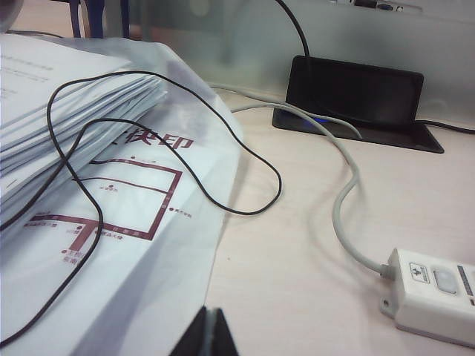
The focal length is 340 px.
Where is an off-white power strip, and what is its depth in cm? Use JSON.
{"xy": [429, 303], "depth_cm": 23.2}
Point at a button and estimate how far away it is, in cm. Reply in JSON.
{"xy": [446, 281], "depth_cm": 24.7}
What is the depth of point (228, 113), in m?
0.43
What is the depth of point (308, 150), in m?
0.47
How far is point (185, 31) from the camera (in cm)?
60.3
